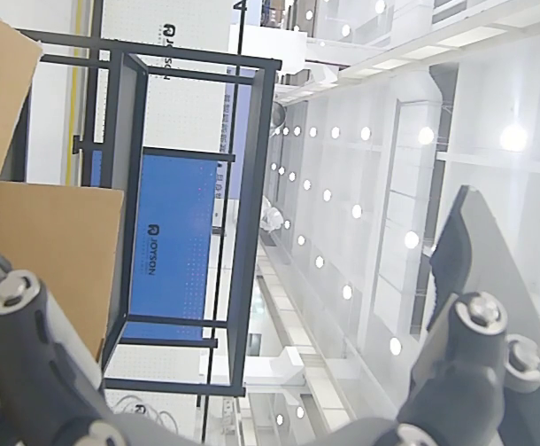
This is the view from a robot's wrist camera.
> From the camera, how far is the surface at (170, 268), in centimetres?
Approximately 324 cm.
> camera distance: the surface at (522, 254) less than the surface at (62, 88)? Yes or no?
No.
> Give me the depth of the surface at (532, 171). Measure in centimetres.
Approximately 415 cm.
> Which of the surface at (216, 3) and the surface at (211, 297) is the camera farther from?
The surface at (211, 297).
